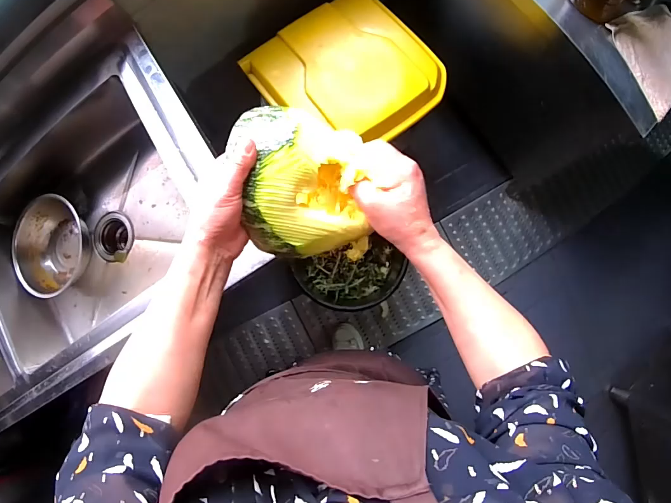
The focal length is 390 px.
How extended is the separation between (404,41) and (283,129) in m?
0.648

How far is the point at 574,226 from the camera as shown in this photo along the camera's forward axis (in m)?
1.323

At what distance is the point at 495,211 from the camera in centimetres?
136.7

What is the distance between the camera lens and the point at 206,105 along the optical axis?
3.572 feet

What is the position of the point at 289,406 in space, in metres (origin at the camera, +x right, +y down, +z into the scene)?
(-0.033, 0.119, 0.280)

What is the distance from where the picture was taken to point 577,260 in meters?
1.326

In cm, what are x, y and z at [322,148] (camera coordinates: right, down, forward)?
(-1.2, -10.0, 37.3)

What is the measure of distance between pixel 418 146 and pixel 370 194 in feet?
3.583

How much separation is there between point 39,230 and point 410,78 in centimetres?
98.0

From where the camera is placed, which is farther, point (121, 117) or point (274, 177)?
point (121, 117)

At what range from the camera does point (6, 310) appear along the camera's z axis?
0.607 metres

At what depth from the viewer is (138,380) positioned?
0.301 meters

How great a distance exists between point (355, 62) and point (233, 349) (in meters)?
1.016

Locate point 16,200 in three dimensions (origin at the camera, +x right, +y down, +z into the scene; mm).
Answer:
(-736, -112, 679)

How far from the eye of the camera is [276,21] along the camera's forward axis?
97.0cm

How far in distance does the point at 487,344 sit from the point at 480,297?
0.044 metres

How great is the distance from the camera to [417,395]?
0.269 m

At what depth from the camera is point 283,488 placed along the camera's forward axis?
21.6 centimetres

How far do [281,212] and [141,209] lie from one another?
581mm
